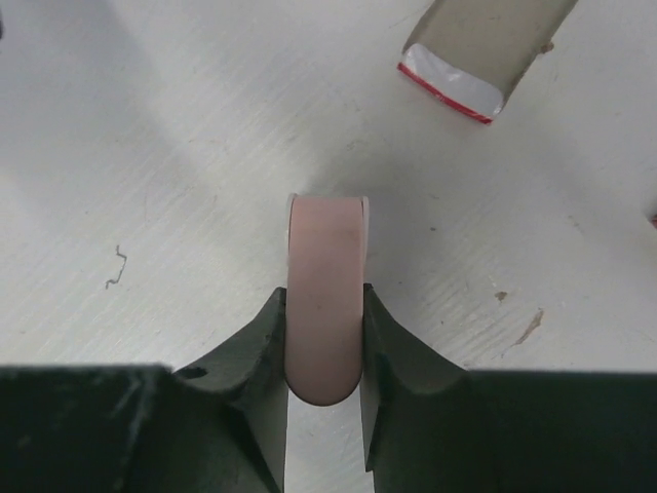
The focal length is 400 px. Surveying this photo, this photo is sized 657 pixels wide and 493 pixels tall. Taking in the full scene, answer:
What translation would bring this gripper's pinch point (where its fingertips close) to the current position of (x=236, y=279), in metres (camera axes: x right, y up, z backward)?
(-0.036, 0.005, -0.011)

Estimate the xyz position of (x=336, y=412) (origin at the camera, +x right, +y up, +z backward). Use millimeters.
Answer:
(2, -66, -161)

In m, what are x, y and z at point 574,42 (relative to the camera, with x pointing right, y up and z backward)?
(0.084, 0.071, -0.135)

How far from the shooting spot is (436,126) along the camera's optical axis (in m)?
0.144

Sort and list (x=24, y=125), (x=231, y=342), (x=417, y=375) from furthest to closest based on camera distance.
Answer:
(x=24, y=125) → (x=231, y=342) → (x=417, y=375)

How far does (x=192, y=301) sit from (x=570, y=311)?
0.479 ft

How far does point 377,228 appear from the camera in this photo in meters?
0.151

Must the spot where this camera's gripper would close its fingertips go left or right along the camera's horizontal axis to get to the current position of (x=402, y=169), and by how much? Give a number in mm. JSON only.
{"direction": "right", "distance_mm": 28}

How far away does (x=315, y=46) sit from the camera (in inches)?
5.77

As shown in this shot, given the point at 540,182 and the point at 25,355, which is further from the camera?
the point at 25,355

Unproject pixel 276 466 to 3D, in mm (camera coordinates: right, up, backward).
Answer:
(-12, -49, -90)

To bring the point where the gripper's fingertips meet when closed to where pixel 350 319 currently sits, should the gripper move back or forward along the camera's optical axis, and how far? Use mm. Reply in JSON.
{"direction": "back", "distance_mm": 36}

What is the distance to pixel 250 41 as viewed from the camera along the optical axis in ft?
0.490

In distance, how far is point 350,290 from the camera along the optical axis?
115 mm

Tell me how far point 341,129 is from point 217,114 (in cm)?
4.9

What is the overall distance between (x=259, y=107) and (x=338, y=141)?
0.109ft

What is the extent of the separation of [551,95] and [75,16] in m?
0.184

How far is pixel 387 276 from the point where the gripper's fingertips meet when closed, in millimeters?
25

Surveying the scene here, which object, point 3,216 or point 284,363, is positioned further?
point 3,216

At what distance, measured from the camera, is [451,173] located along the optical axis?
14.5 cm

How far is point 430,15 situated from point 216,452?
149mm

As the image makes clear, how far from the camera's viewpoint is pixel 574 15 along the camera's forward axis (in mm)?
134

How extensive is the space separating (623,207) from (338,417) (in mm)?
132

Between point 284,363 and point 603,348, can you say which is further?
point 603,348

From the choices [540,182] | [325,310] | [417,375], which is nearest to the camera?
[417,375]

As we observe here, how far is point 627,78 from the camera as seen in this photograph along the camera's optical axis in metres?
0.134

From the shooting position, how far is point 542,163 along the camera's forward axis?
0.141 m
